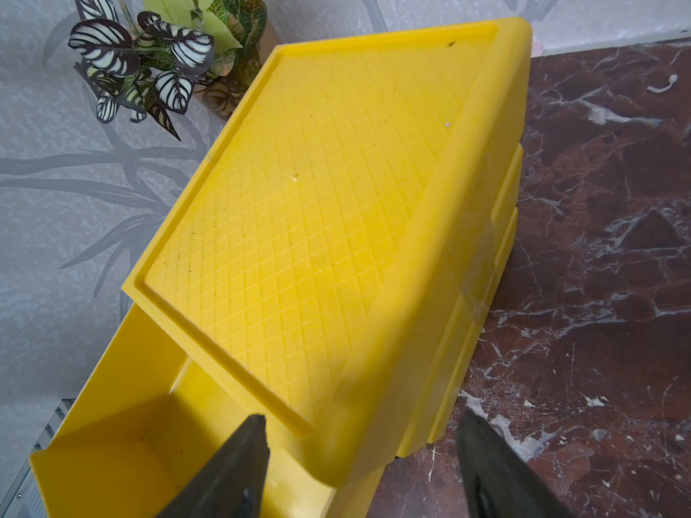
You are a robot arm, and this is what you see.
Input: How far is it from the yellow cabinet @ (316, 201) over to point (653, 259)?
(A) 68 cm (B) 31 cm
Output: (B) 31 cm
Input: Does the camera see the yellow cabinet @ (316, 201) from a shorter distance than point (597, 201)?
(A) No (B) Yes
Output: (B) Yes
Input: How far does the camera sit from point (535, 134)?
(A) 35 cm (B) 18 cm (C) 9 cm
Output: (A) 35 cm
